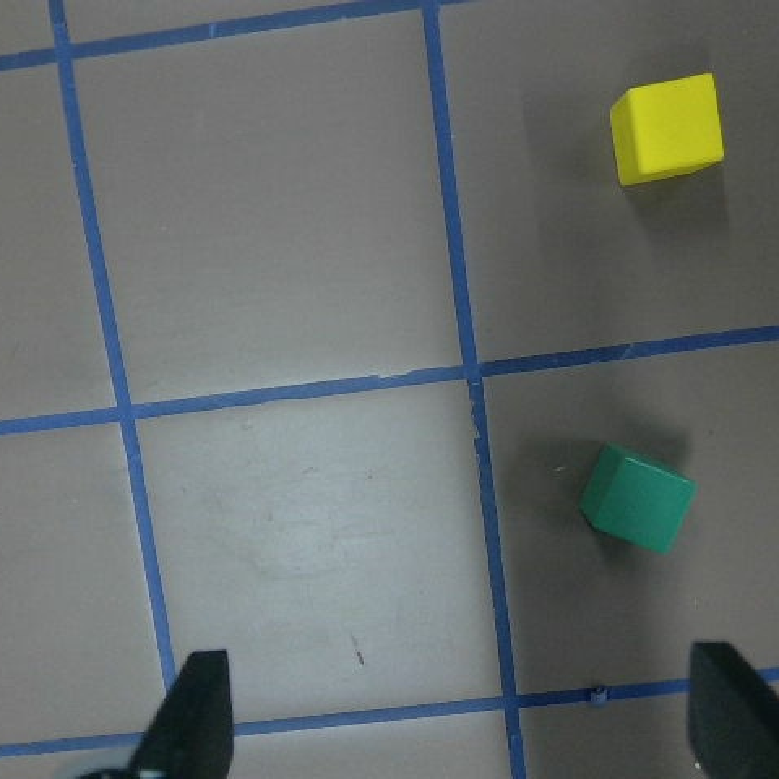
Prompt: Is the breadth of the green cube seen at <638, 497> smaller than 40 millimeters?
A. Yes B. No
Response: B

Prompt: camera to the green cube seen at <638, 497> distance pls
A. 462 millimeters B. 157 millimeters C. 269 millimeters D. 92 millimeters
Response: A

